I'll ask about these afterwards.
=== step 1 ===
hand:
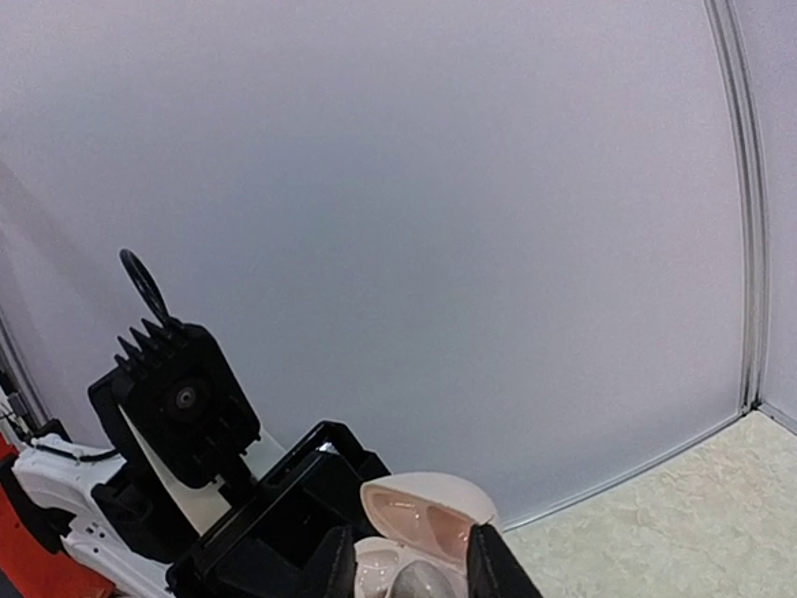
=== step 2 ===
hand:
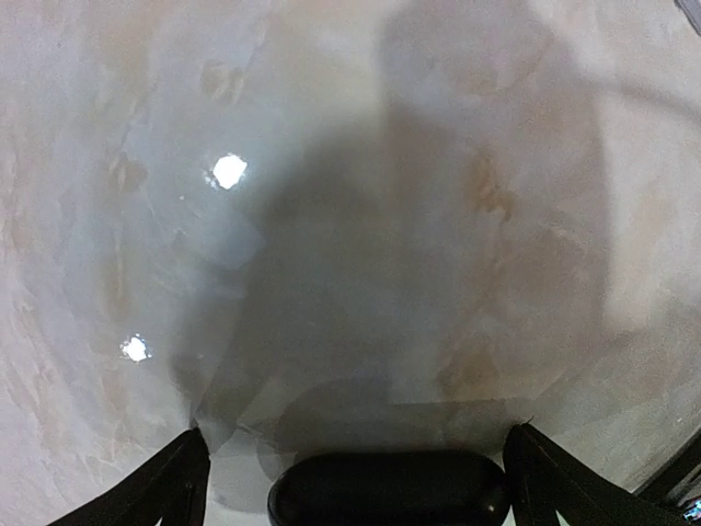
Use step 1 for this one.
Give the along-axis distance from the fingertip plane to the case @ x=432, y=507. The forward distance from the fingertips along the tool axis to the case @ x=432, y=507 is 1.2 cm.
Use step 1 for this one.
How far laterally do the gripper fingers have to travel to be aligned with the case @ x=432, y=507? The left-right offset of the case @ x=432, y=507 with respect to the end effector is 0.5 cm right.
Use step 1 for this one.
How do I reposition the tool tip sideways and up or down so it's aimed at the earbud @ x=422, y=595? Lining up the fingers on the earbud @ x=422, y=595 means moving them 0.2 cm right and 0.8 cm down.
